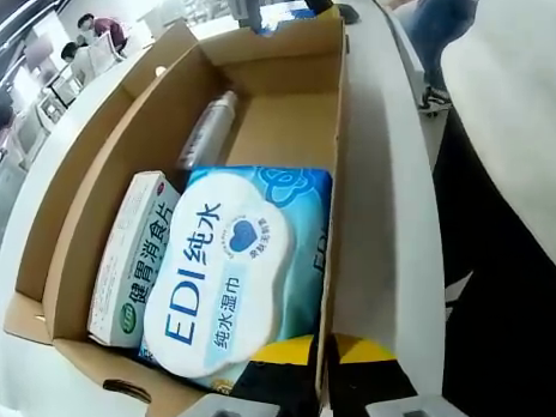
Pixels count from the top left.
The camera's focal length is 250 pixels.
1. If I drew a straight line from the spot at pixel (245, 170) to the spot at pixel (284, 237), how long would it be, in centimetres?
5.7cm
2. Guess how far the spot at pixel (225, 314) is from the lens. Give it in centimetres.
10.7cm
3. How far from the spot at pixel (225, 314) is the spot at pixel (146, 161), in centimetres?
14.0cm
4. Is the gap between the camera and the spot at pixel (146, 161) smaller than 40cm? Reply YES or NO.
YES
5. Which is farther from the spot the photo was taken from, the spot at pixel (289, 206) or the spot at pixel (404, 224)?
The spot at pixel (404, 224)
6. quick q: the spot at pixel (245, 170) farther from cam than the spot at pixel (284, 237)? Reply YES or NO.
YES
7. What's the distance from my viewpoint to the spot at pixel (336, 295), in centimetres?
15.7cm
